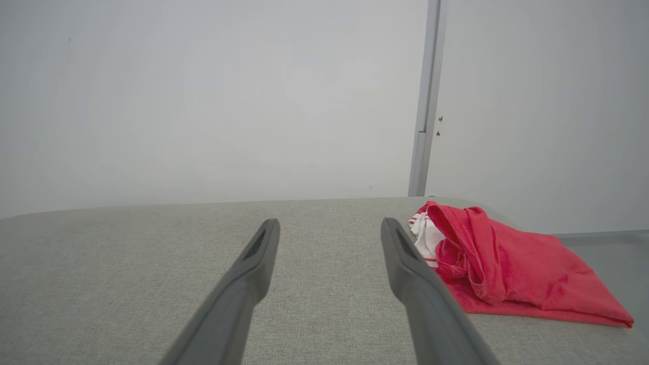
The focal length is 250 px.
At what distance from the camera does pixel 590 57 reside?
612 mm

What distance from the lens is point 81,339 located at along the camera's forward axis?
9.01 inches

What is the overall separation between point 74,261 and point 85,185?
1.457 feet

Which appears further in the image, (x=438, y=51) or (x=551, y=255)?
(x=438, y=51)

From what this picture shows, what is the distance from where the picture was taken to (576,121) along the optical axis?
2.214 feet

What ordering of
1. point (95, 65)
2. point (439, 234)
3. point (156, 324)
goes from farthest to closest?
point (95, 65)
point (439, 234)
point (156, 324)

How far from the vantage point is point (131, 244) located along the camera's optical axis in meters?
0.362

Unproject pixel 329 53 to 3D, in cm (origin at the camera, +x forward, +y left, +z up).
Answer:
(55.6, -0.9, 27.9)

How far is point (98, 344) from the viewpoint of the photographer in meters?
0.225

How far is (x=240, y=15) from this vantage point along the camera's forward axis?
0.514m

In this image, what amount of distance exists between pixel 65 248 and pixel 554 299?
645 mm

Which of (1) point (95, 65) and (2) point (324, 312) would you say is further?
(1) point (95, 65)

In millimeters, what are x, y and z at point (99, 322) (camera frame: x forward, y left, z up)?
(245, 233, -148)

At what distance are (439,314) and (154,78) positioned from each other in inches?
27.31

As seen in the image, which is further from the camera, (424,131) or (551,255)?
(424,131)

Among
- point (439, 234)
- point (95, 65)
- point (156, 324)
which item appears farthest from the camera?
point (95, 65)

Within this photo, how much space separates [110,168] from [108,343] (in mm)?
570

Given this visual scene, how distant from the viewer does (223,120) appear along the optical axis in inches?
23.74

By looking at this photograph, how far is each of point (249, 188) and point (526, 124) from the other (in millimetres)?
774

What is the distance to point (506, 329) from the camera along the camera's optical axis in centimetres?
23.1

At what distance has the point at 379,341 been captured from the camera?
224 mm

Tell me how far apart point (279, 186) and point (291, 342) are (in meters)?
0.480

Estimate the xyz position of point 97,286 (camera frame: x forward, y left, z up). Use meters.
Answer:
(0.287, 0.273, -0.128)
